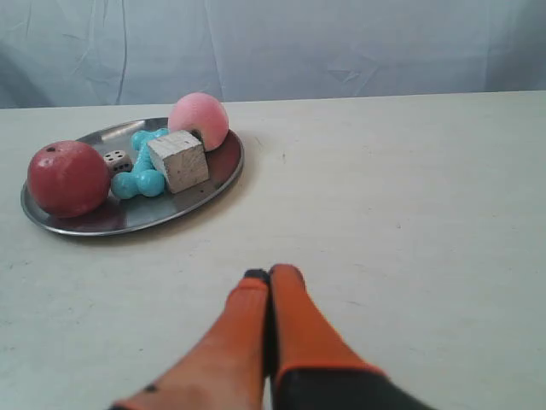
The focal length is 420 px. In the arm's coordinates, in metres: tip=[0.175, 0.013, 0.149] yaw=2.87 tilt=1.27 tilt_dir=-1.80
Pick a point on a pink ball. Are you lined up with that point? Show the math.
Pink ball: at (198, 120)
Spot straight below the gripper: below the image
Gap right in the image ≈ -0.104 m
Gap up in the image ≈ 0.392 m
Image right, in the arm's axes = (cos(yaw), sin(yaw)) = (cos(2.87), sin(2.87)) = (-0.963, 0.268)
Image up, in the arm's axes = (-sin(yaw), cos(yaw)) = (-0.268, -0.963)
Move = gap right × image right + gap up × image up = -0.104 × (-0.963, 0.268) + 0.392 × (-0.268, -0.963) = (-0.005, -0.405) m
New position = tip + move = (0.175, 0.013) + (-0.005, -0.405) = (0.170, -0.392) m
Length of the move = √((-0.005)² + (-0.405)²) = 0.405 m
Lined up (within 0.02 m)? 0.405 ≥ 0.02, so no
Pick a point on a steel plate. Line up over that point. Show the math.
Steel plate: at (214, 175)
Spot straight below the gripper: below the image
Gap right in the image ≈ -0.088 m
Gap up in the image ≈ 0.339 m
Image right, in the arm's axes = (cos(yaw), sin(yaw)) = (cos(2.87), sin(2.87)) = (-0.963, 0.268)
Image up, in the arm's axes = (-sin(yaw), cos(yaw)) = (-0.268, -0.963)
Move = gap right × image right + gap up × image up = -0.088 × (-0.963, 0.268) + 0.339 × (-0.268, -0.963) = (-0.006, -0.350) m
New position = tip + move = (0.175, 0.013) + (-0.006, -0.350) = (0.169, -0.337) m
Length of the move = √((-0.006)² + (-0.350)²) = 0.350 m
Lined up already (within 0.02 m)? 0.350 ≥ 0.02, so no
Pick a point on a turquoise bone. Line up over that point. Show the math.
Turquoise bone: at (138, 181)
Spot straight below the gripper: below the image
Gap right in the image ≈ -0.167 m
Gap up in the image ≈ 0.308 m
Image right, in the arm's axes = (cos(yaw), sin(yaw)) = (cos(2.87), sin(2.87)) = (-0.963, 0.268)
Image up, in the arm's axes = (-sin(yaw), cos(yaw)) = (-0.268, -0.963)
Move = gap right × image right + gap up × image up = -0.167 × (-0.963, 0.268) + 0.308 × (-0.268, -0.963) = (0.078, -0.341) m
New position = tip + move = (0.175, 0.013) + (0.078, -0.341) = (0.253, -0.328) m
Length of the move = √(0.078² + (-0.341)²) = 0.350 m
Lined up already (within 0.02 m)? 0.350 ≥ 0.02, so no
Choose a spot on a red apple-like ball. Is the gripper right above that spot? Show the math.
Red apple-like ball: at (67, 177)
Spot straight below the gripper: below the image
Gap right in the image ≈ -0.220 m
Gap up in the image ≈ 0.273 m
Image right, in the arm's axes = (cos(yaw), sin(yaw)) = (cos(2.87), sin(2.87)) = (-0.963, 0.268)
Image up, in the arm's axes = (-sin(yaw), cos(yaw)) = (-0.268, -0.963)
Move = gap right × image right + gap up × image up = -0.220 × (-0.963, 0.268) + 0.273 × (-0.268, -0.963) = (0.139, -0.322) m
New position = tip + move = (0.175, 0.013) + (0.139, -0.322) = (0.314, -0.309) m
Length of the move = √(0.139² + (-0.322)²) = 0.351 m
Lined up (within 0.02 m)? 0.351 ≥ 0.02, so no
